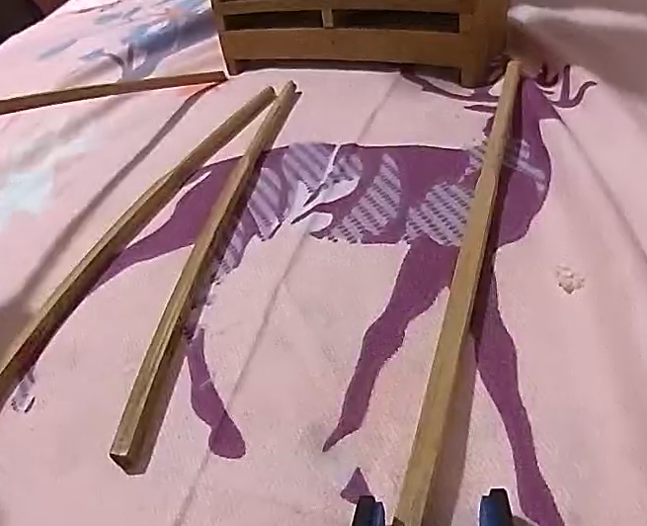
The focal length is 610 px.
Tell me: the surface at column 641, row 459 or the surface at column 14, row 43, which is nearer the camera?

The surface at column 641, row 459.

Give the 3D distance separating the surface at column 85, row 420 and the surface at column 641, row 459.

6 inches.

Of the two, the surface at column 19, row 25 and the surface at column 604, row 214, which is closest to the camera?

The surface at column 604, row 214.

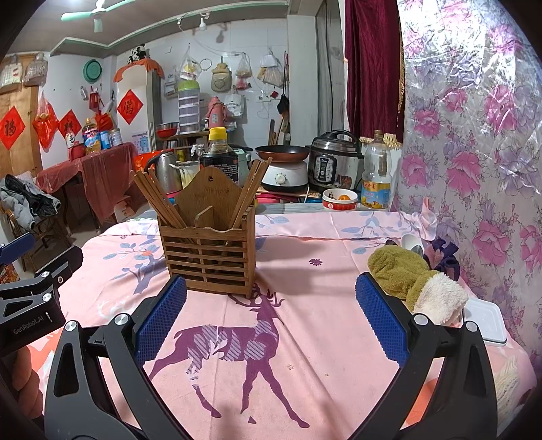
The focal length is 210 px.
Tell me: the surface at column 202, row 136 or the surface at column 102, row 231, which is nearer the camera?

The surface at column 102, row 231.

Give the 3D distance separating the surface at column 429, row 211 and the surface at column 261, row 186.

29 inches.

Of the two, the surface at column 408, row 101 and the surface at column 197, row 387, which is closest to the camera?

The surface at column 197, row 387.

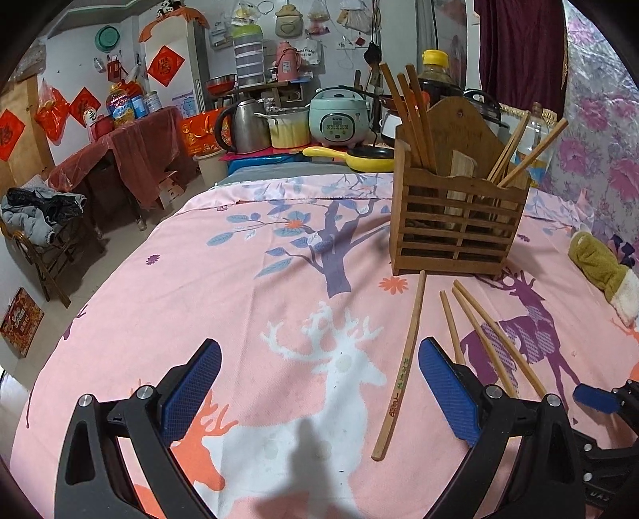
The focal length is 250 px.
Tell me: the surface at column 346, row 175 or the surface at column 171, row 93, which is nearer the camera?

The surface at column 346, row 175.

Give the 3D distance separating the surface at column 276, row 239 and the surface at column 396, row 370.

9 inches.

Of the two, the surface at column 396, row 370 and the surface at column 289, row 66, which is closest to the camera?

The surface at column 396, row 370.

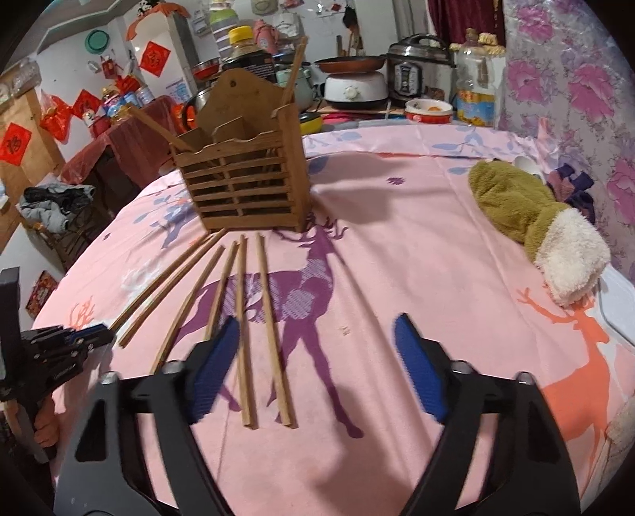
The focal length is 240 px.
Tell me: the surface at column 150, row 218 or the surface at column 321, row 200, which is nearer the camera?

The surface at column 321, row 200.

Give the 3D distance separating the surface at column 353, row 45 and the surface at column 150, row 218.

87 inches.

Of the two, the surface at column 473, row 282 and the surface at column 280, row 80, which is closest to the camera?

The surface at column 473, row 282.

